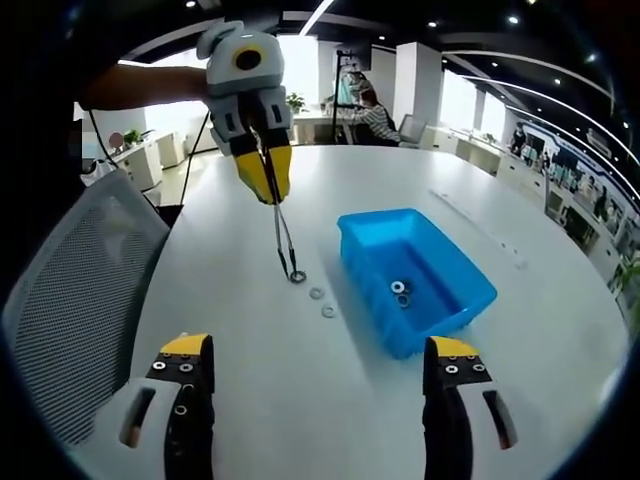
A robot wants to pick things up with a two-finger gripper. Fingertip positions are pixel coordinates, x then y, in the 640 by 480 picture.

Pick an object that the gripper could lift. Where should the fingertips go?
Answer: [[330, 266], [391, 280]]

